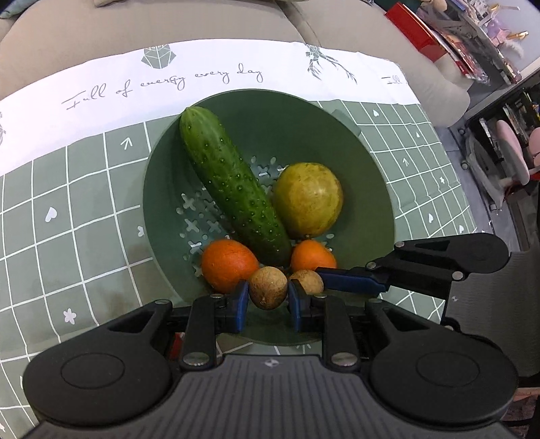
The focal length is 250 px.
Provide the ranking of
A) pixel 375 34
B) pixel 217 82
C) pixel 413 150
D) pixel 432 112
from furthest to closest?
1. pixel 432 112
2. pixel 375 34
3. pixel 413 150
4. pixel 217 82

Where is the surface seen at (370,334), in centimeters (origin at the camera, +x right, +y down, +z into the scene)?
(3.8, 4.2, 8.6)

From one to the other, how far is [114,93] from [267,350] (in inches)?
12.95

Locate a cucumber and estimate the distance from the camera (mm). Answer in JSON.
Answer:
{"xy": [233, 186], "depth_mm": 173}

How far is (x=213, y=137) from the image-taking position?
0.16 metres

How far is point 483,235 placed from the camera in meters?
0.13

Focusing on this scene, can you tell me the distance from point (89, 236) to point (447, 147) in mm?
1753

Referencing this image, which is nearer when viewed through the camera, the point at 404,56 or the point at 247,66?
the point at 247,66

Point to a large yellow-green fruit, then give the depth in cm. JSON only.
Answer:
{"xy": [307, 200], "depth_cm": 20.3}

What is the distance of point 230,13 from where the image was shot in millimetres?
338

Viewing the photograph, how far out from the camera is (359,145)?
211mm

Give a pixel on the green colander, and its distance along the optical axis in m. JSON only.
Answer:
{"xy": [371, 162], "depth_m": 0.210}

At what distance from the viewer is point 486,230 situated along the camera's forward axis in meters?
1.22

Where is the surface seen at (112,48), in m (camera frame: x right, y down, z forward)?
(-0.234, -0.261, 0.244)

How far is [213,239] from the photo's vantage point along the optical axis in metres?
0.22

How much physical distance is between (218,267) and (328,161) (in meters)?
0.14

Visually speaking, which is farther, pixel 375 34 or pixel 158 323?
pixel 375 34

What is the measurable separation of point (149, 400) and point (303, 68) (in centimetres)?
42.8

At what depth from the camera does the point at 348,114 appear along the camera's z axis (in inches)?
13.45

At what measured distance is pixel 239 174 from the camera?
173 millimetres
